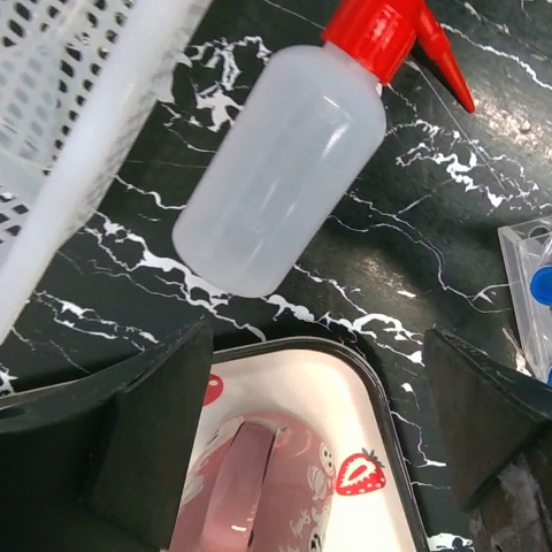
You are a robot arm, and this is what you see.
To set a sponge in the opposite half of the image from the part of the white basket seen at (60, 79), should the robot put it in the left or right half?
right

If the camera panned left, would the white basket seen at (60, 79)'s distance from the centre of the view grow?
no

